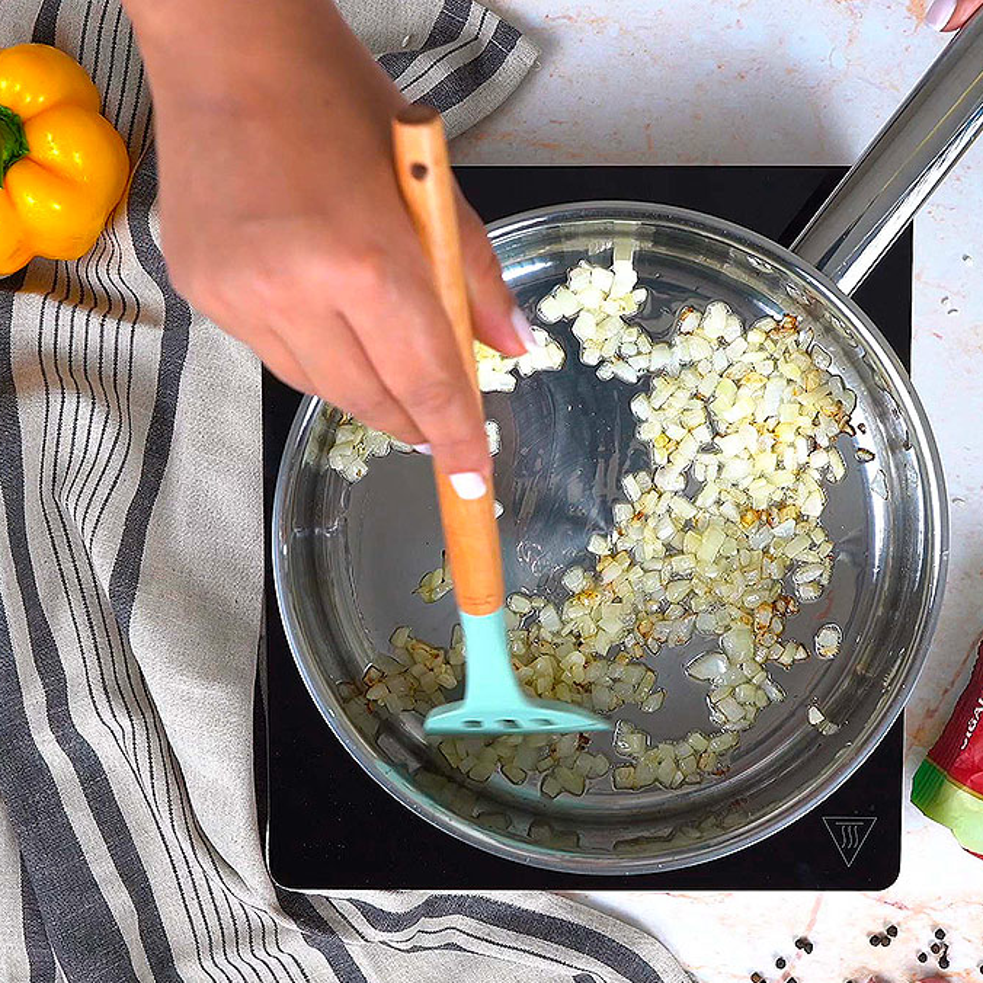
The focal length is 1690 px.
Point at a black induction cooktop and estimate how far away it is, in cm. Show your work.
Pixel: (413, 849)
Edges: (435, 887), (787, 166)
Size in the image = sqrt((787 - 435)^2 + (887 - 166)^2) = 802 px
Actual size ≈ 34.8 cm
Distance from the camera = focal length * actual size / size in the image = 1690 * 34.8 / 802 = 73.3 cm
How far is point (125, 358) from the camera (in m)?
0.76
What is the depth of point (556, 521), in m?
0.72
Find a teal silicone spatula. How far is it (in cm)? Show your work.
Pixel: (468, 514)
Edges: (415, 106), (506, 730)
Size in the image = sqrt((506 - 415)^2 + (730 - 106)^2) = 631 px
Actual size ≈ 22.4 cm
Distance from the camera = focal length * actual size / size in the image = 1690 * 22.4 / 631 = 60.0 cm
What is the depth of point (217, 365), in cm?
75.8
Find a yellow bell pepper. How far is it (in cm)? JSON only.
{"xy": [0, 151], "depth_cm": 73.5}
